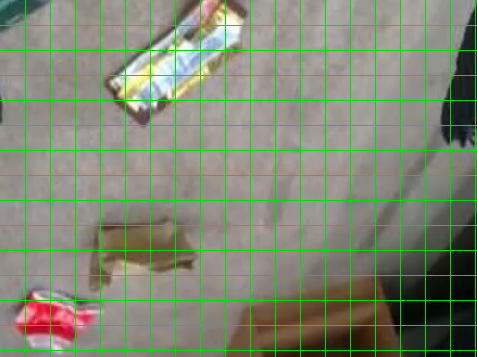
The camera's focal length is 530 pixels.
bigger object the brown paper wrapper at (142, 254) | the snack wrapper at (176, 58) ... The snack wrapper
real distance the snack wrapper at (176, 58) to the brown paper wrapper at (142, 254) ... 34.8 centimeters
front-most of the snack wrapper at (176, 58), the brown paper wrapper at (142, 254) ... The snack wrapper
